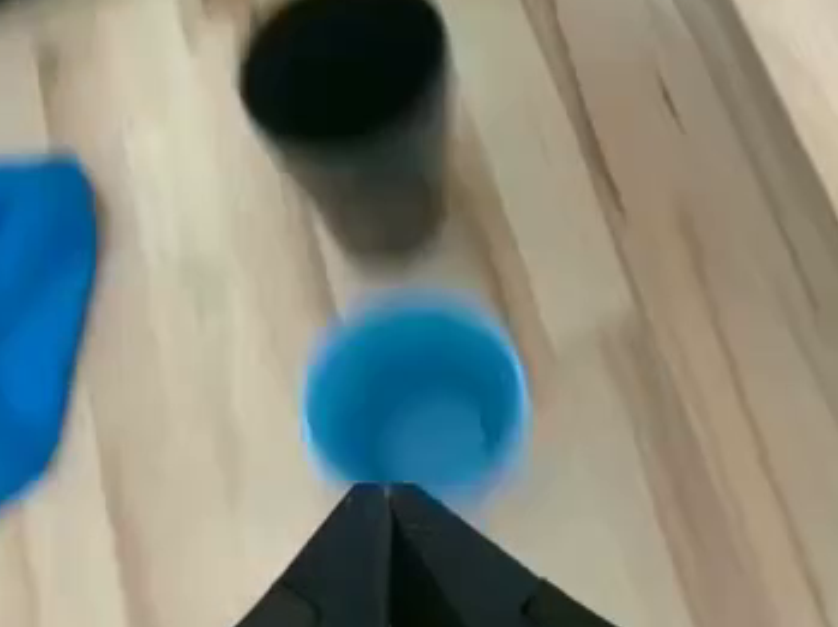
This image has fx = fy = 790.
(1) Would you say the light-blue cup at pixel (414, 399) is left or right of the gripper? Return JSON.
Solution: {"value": "right"}
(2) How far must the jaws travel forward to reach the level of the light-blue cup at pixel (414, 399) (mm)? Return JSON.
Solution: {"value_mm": 238}
